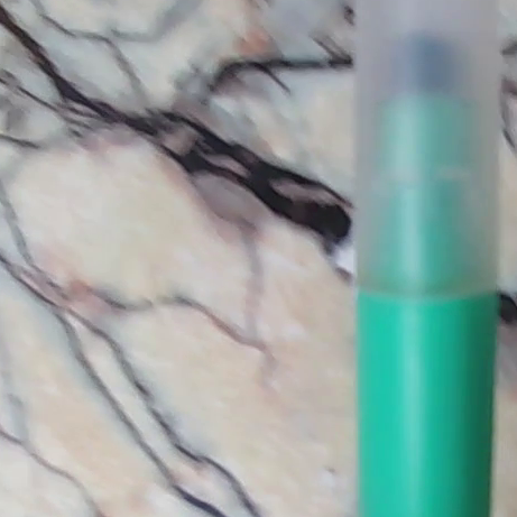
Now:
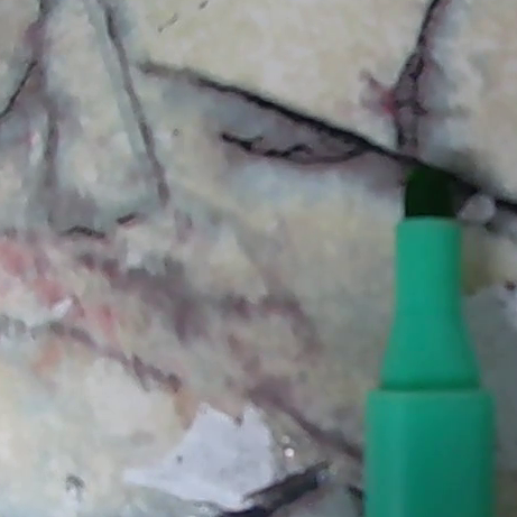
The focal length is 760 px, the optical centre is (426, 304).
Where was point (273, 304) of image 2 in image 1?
out of view
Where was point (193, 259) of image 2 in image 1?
out of view
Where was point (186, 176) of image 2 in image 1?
out of view
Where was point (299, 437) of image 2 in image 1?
out of view
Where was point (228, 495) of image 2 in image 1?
out of view
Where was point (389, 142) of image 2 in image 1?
out of view
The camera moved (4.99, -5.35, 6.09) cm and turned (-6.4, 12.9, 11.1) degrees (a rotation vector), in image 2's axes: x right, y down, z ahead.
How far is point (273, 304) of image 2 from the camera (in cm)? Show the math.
Same point in image 1: out of view, so can't triangulate
Estimated depth: about 9.8 cm
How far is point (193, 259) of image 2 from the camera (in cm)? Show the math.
Same point in image 1: out of view, so can't triangulate
Estimated depth: about 9.8 cm
